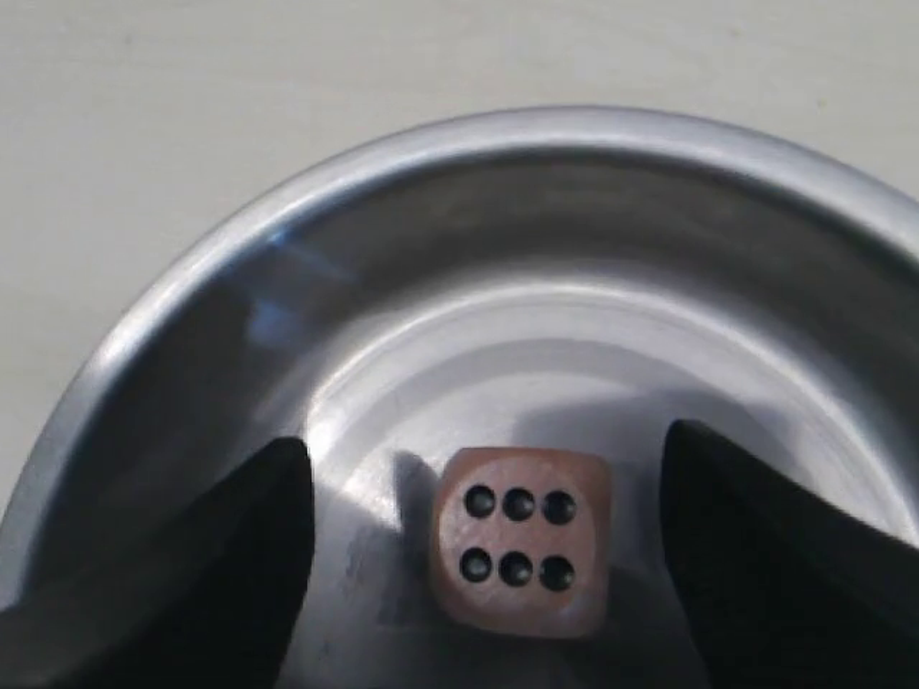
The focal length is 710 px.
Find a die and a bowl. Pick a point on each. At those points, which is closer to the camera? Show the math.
Die: pixel (519, 551), depth ≈ 11.5 cm
Bowl: pixel (569, 279), depth ≈ 15.0 cm
Depths: 11.5 < 15.0
Closer to the camera: die
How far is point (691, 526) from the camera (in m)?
0.10
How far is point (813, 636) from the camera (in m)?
0.07
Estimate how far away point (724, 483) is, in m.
0.09
